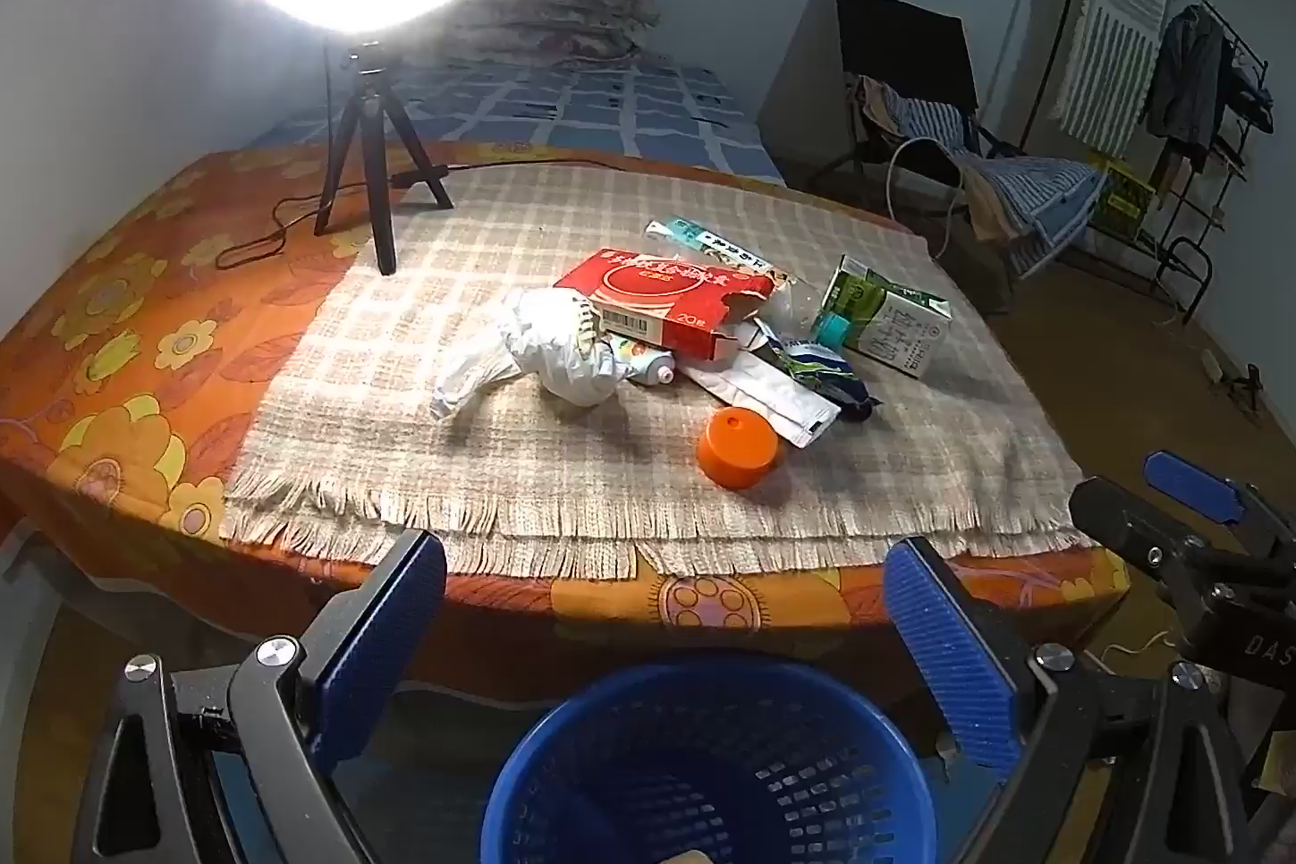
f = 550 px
Query: Give me the depth of the red box located at <674, 305>.
Result: Approx. 0.378 metres
Query: Give me the range from the camera to the basket located at <754, 761>.
Result: Approx. 0.383 metres
Query: Estimate the physical length of the red box located at <674, 305> from the picture.
Result: Approx. 0.141 metres
